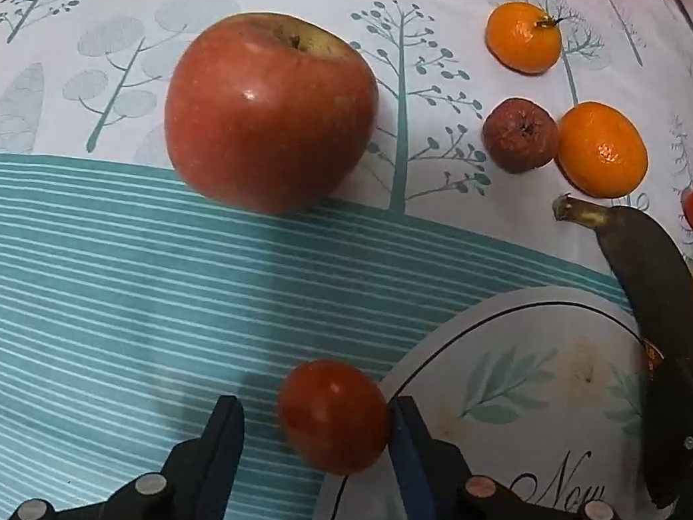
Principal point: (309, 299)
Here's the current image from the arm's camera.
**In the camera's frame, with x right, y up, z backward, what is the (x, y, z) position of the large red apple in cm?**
(-1.0, 4.9, -9.5)

